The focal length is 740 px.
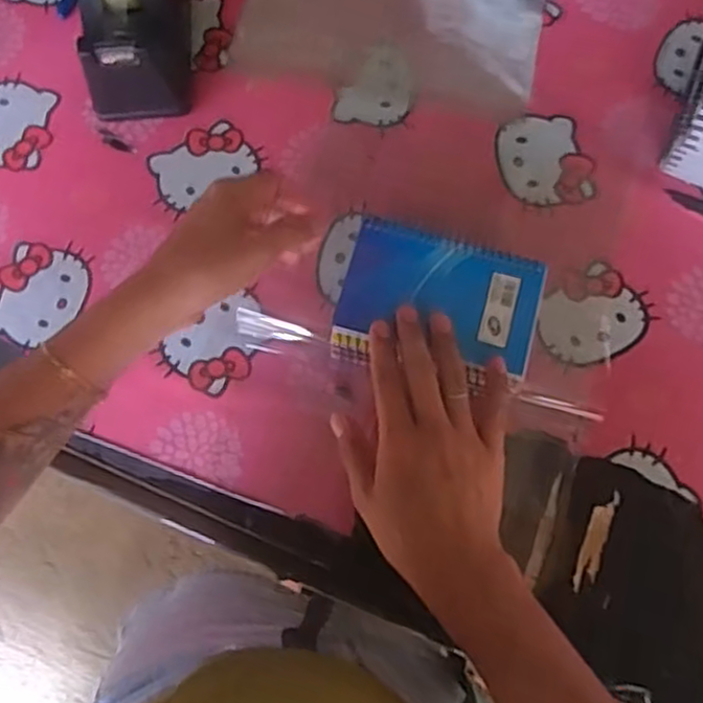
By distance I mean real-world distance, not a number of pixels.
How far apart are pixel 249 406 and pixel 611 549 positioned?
27.2 cm

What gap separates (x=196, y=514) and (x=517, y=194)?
0.35m

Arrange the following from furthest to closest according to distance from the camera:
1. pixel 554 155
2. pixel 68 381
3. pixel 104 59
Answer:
pixel 554 155, pixel 104 59, pixel 68 381

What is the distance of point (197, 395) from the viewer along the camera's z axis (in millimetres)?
555

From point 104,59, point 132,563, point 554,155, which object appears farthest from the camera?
point 132,563

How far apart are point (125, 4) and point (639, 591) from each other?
0.56m

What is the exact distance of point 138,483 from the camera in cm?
54.4

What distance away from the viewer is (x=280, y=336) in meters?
0.57

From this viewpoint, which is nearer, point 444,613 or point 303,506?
point 444,613

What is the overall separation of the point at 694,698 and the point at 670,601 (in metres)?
0.06

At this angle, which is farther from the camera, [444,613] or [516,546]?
[516,546]

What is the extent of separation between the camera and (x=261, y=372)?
559mm

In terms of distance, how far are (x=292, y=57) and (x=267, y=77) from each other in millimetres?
28

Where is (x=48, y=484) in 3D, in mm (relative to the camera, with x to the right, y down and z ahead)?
(-577, 249, 1440)

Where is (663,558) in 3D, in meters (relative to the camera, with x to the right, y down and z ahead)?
(0.213, 0.139, 0.532)

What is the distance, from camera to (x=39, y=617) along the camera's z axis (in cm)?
141.5

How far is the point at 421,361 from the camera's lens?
48.1 centimetres

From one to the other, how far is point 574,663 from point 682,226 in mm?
339

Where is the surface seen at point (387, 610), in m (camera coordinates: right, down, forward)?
(0.024, 0.173, 0.526)

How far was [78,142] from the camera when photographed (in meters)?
0.60

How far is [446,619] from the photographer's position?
0.44 metres

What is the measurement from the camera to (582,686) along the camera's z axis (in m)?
0.41

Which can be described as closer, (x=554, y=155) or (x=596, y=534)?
(x=596, y=534)
